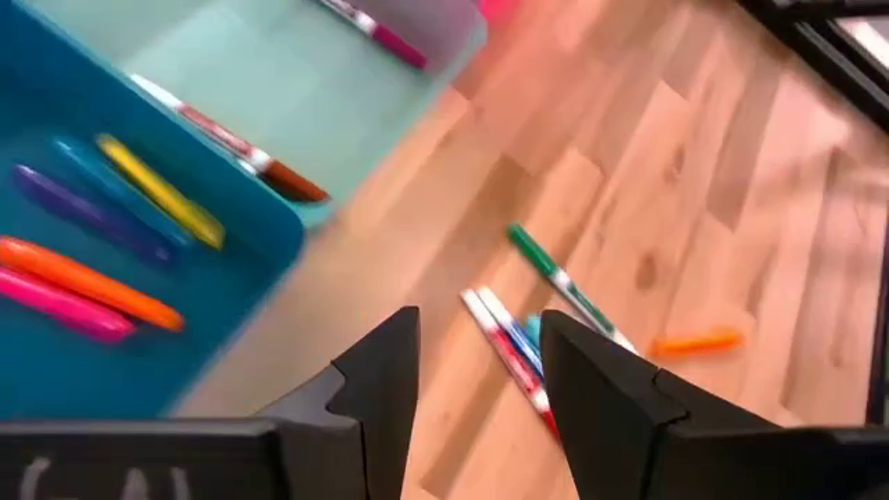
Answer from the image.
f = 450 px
Relative move from jaws to the blue bin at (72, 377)?

left: 19.5 cm; down: 7.7 cm; forward: 8.9 cm

In this image, how far are the gripper's fingertips from the orange marker at (720, 339)?

approx. 32.9 cm

How far does the hand have to reach forward to get level with the purple marker at (125, 231)?

approx. 13.2 cm

